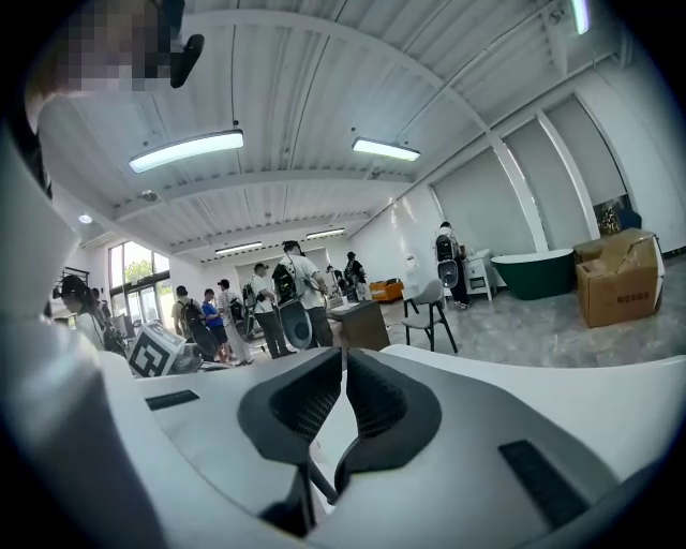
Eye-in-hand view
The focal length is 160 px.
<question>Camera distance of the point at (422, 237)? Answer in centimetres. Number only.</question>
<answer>377.7</answer>
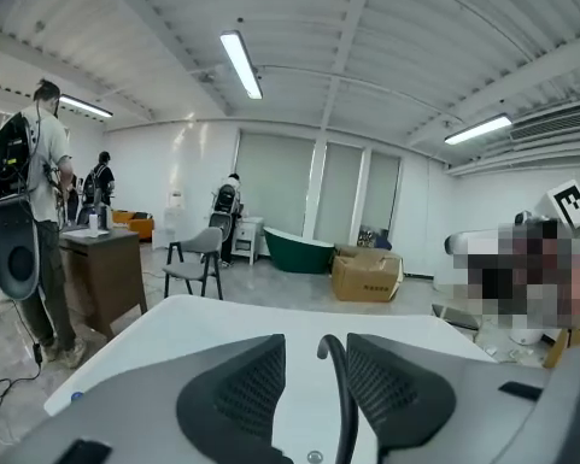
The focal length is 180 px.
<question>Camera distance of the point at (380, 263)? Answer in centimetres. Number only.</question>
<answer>218.6</answer>
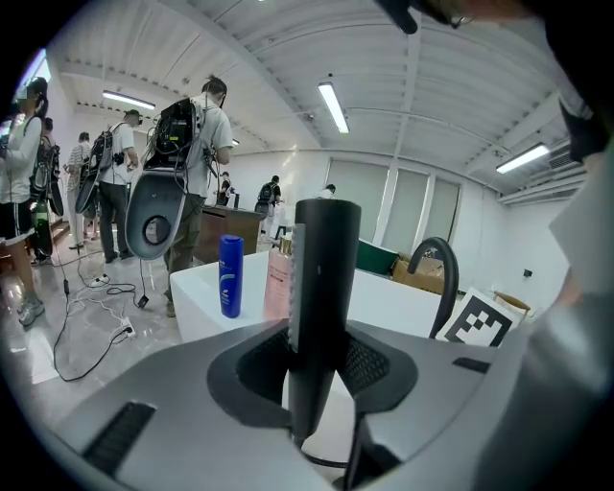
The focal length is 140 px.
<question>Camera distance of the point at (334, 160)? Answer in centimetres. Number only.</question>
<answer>372.3</answer>
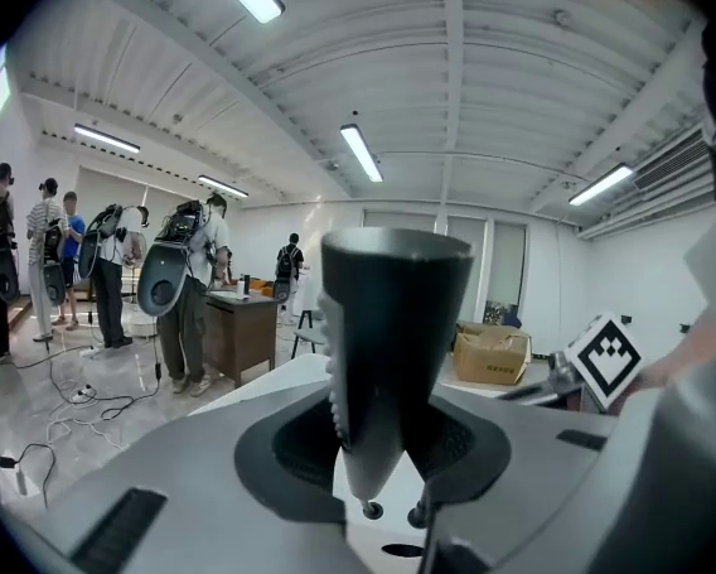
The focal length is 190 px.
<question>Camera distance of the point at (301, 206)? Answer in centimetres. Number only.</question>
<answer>459.3</answer>
